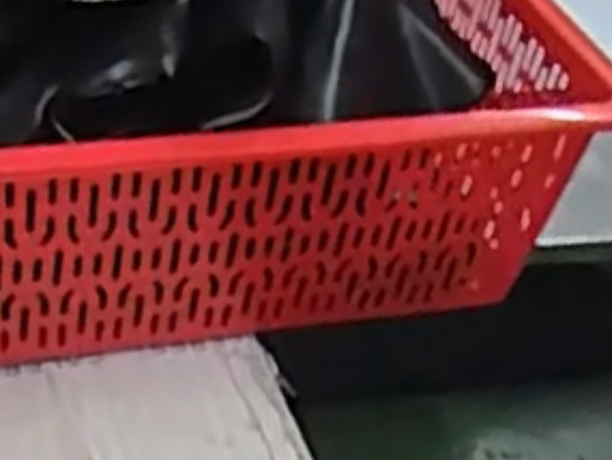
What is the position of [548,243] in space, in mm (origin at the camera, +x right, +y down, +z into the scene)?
(150, 8, 861)

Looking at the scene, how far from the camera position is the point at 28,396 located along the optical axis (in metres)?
0.677

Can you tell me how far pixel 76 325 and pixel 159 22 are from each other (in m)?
0.159

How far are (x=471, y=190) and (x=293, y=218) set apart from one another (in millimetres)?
96

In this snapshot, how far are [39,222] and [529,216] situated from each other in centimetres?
26.1

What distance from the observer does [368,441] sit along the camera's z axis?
76.0 centimetres

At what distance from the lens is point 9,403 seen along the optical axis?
0.671m

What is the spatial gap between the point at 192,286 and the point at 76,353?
70 mm

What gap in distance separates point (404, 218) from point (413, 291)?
0.189ft

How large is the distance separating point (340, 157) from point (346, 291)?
103mm

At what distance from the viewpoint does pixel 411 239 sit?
70.5 centimetres

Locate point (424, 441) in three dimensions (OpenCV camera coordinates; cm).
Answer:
(6.4, 11.6, 76.1)

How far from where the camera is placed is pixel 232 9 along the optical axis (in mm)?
664

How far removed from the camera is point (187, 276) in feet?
2.215

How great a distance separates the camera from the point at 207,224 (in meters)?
0.648

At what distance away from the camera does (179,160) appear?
598mm

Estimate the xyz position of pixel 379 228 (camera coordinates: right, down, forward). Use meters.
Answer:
(0.036, -0.001, 0.691)

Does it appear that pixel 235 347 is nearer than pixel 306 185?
No

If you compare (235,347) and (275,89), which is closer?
(275,89)

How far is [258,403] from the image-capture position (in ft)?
2.238
